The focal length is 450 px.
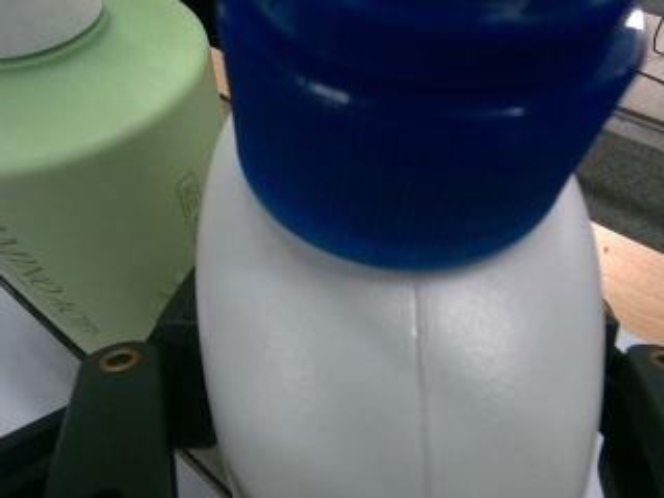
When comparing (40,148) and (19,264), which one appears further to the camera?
(19,264)

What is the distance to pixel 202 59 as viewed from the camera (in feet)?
0.34

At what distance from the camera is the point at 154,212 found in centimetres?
11.0

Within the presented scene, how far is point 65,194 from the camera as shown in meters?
0.09

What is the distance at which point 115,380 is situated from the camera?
0.07 m

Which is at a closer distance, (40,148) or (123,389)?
(123,389)

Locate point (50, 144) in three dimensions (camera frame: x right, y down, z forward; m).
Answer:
(-0.055, -0.021, 0.087)

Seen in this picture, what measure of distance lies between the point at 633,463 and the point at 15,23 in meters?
0.13

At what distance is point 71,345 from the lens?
0.593 ft

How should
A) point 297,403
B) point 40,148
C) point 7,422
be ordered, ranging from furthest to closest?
point 7,422
point 40,148
point 297,403

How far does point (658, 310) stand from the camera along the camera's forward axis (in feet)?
1.00

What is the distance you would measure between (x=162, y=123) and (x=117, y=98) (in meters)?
0.01

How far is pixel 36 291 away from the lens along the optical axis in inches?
4.82

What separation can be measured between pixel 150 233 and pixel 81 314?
0.04m

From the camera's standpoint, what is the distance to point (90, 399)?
6.3 cm

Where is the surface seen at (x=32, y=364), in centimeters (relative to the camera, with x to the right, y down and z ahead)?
(-16.9, 6.5, 25.0)

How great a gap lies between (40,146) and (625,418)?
11.5cm

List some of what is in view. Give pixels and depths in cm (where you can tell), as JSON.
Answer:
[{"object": "blue cap", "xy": [422, 133]}, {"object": "green bottle", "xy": [50, 177], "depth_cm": 8.9}]
